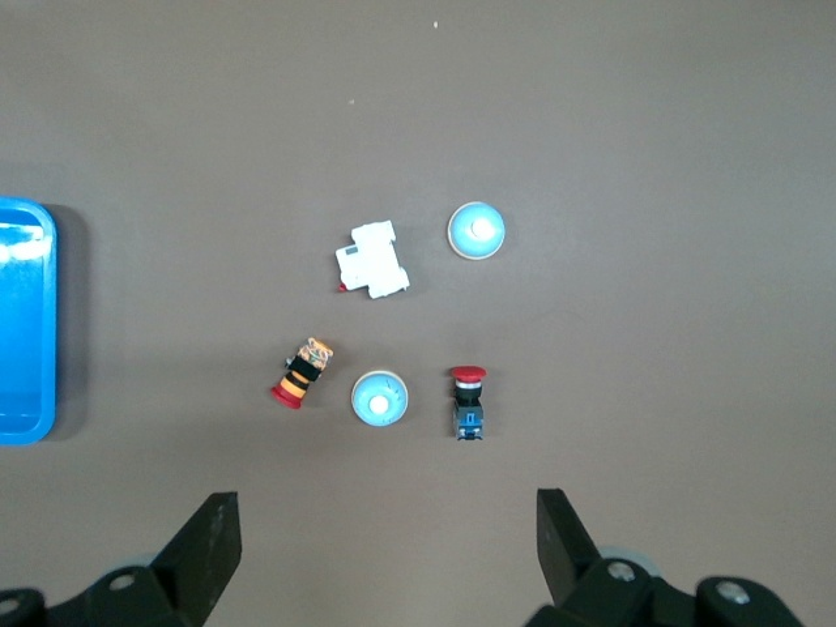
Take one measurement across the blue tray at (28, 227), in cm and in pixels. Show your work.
True size ≈ 25.8 cm
Edges: (28, 200), (28, 443)
Apparent size = 443 − 200 = 243 px
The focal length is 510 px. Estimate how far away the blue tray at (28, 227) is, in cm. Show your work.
Depth = focal length × true size ÷ apparent size = 510 × 25.8 ÷ 243 = 54.1 cm
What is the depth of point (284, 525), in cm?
59.1
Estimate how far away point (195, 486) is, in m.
0.582
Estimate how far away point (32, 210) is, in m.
0.522
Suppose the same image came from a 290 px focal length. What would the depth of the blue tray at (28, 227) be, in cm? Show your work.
Depth = focal length × true size ÷ apparent size = 290 × 25.8 ÷ 243 = 30.8 cm
